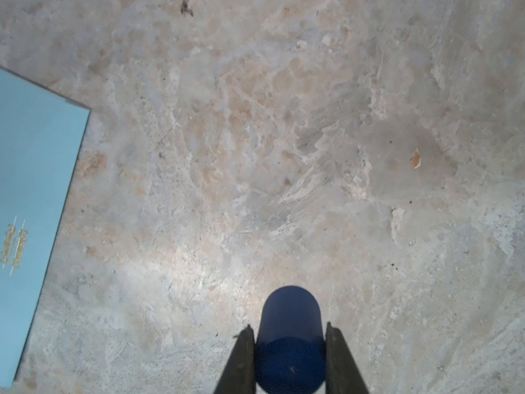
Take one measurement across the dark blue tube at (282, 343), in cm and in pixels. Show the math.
Real size ≈ 2.1 cm
Opposite edges: (256, 343), (324, 343)
Apparent size = 324 - 256 = 68 px
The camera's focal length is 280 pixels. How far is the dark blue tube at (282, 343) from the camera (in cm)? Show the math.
Distance from the camera = focal length × real size / apparent size = 280 × 2.1 / 68 = 8.6 cm
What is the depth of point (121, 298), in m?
0.211
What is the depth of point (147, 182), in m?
0.196
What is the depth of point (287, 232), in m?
0.197
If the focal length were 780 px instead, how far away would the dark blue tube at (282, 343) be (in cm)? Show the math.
Distance from the camera = focal length × real size / apparent size = 780 × 2.1 / 68 = 24.1 cm
